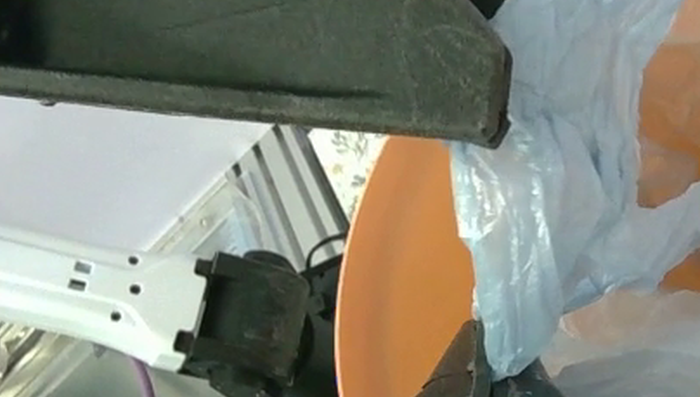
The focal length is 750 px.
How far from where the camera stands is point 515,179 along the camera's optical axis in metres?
0.116

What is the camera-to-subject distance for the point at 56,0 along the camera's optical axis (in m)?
0.118

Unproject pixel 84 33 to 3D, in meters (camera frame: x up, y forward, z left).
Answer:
(0.023, 0.116, 0.036)

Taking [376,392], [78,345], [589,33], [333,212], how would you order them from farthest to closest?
[78,345] > [333,212] > [376,392] > [589,33]

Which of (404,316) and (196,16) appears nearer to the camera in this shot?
(196,16)

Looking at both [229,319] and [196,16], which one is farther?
[229,319]

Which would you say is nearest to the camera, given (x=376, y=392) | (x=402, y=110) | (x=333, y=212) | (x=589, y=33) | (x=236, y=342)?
(x=402, y=110)

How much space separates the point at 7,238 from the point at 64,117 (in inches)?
11.66

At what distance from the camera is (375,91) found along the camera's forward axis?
9.6 centimetres

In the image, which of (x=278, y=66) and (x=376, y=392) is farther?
(x=376, y=392)

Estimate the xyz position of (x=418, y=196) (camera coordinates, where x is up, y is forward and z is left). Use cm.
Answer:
(0.1, 27.4, -2.6)

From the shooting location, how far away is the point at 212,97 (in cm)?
10.4

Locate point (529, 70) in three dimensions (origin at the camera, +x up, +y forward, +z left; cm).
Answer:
(2.1, 12.0, -2.9)

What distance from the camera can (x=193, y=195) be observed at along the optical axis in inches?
32.44

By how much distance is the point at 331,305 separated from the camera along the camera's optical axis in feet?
1.959

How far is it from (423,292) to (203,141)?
1.806 feet

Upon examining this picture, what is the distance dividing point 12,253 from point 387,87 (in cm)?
40.6

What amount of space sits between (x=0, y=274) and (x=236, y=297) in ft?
0.404

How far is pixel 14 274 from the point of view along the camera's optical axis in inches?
17.63

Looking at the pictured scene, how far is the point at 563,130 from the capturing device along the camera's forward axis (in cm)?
11.9

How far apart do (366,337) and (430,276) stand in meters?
0.037

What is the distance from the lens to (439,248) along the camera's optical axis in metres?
0.279
